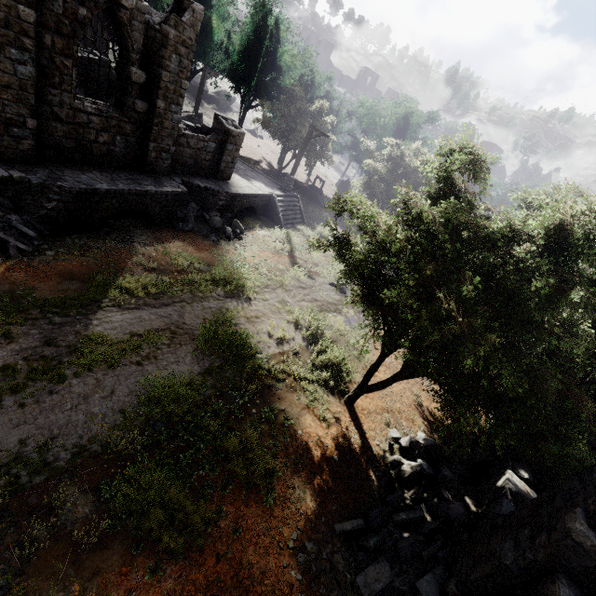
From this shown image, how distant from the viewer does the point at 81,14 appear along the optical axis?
8.73 m

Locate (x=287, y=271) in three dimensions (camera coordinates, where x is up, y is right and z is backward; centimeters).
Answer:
(139, -56, -1559)

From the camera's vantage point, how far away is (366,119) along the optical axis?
35469 millimetres

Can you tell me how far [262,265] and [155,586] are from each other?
11.9 meters

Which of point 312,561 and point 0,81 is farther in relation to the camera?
point 0,81

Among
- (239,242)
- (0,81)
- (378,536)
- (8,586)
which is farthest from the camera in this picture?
(239,242)

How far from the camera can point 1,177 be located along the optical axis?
27.8 feet

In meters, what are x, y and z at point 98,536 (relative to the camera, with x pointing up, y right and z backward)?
(-3.63, -3.03, -4.53)

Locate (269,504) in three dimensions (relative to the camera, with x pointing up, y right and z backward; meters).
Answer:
(-4.17, -0.57, -6.03)

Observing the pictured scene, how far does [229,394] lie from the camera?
305 inches

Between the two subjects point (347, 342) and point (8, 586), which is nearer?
point (8, 586)

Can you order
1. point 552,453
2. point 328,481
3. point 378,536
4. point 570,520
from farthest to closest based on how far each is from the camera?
point 328,481 → point 378,536 → point 552,453 → point 570,520

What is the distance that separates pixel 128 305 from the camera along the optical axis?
333 inches

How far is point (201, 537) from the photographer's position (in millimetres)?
5051

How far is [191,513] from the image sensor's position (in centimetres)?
512

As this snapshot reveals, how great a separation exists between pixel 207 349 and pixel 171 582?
4.66 meters

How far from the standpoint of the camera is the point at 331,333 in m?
12.1

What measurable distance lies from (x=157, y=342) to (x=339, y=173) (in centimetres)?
5614

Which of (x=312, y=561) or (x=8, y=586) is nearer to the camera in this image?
(x=8, y=586)

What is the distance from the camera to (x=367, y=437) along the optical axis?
876cm

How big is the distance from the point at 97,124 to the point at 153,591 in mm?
13390

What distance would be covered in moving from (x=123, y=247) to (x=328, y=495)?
33.5ft

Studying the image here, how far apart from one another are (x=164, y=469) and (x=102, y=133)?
1187 cm
